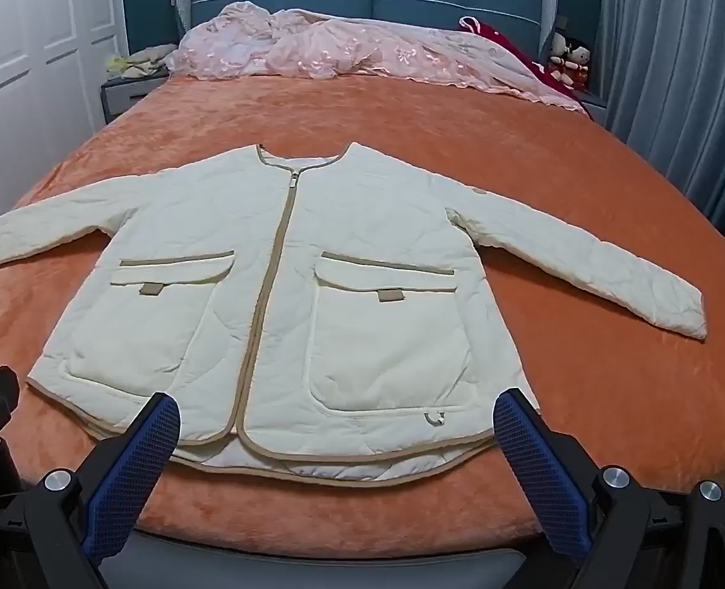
(1) Given pixel (233, 188) and pixel (358, 132), return the one closer to the camera.
A) pixel (358, 132) B) pixel (233, 188)
Solution: B
(2) Figure out whether pixel (427, 539) or pixel (599, 444) is nearer the camera.
A) pixel (427, 539) B) pixel (599, 444)
Solution: A
(3) Give me the range from the camera to pixel (232, 57).
A) 628 centimeters B) 128 centimeters C) 218 centimeters D) 370 centimeters
Solution: B
(4) what depth is pixel (151, 584) at
A) 23 centimeters B) 11 centimeters
Solution: A
(5) In the actual world, pixel (151, 584) is how far from pixel (232, 57)?
A) 83 centimeters B) 162 centimeters
Solution: B
(6) Compute the depth of pixel (432, 460) in camera coordinates.
A) 124 centimeters B) 250 centimeters C) 31 centimeters D) 61 centimeters
Solution: C
(7) Pixel (427, 539) and pixel (432, 460): distance?
A) 2 centimeters B) 5 centimeters C) 7 centimeters D) 3 centimeters
Solution: C
